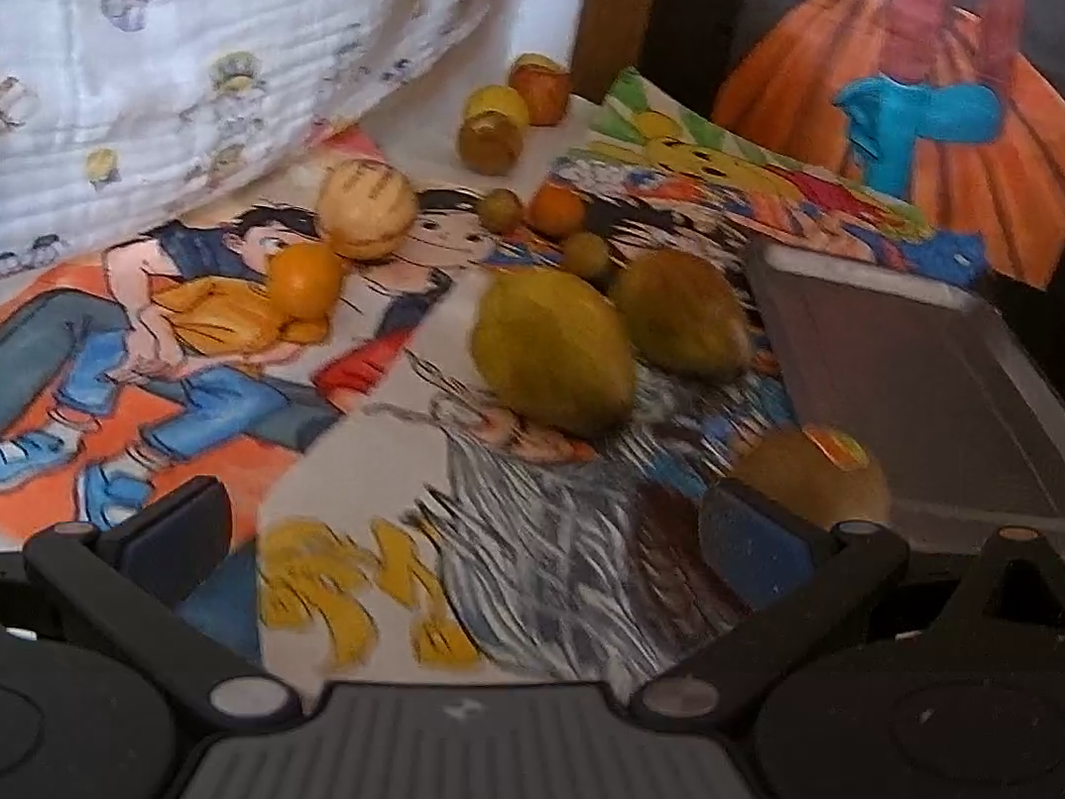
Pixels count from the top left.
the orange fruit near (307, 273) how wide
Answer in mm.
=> 33
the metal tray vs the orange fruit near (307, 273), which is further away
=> metal tray
